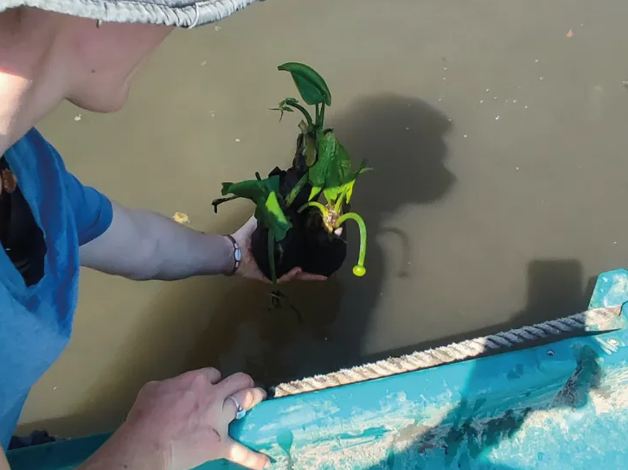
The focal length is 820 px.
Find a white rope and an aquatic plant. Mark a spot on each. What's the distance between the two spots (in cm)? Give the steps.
White rope: pixel (460, 351), depth ≈ 111.8 cm
Aquatic plant: pixel (303, 192), depth ≈ 128.5 cm
Offset across the image ≈ 30.7 cm
Depth offset = 128.5 - 111.8 = 16.7 cm
Straight-line distance = sqrt(offset across the image^2 + depth offset^2) = sqrt(30.7^2 + 16.7^2) = 34.9 cm
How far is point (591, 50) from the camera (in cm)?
164.5
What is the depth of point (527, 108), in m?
1.58
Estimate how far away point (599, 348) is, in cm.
105.0
